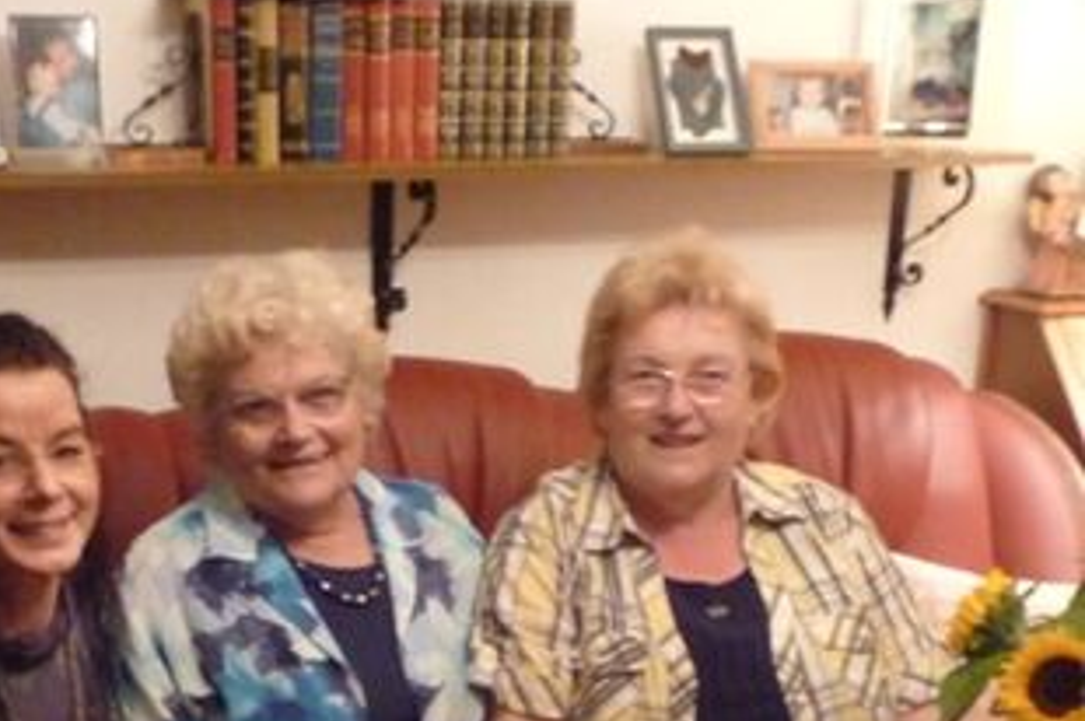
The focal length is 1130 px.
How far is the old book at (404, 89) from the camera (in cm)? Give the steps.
Endpoints: (403, 0), (402, 161)
Actual span ≈ 22.1 cm
Apparent span = √((403 - 402)² + (161 - 0)²) = 161 px
Depth = focal length × actual span / apparent span = 1130 × 22.1 / 161 = 155.1 cm
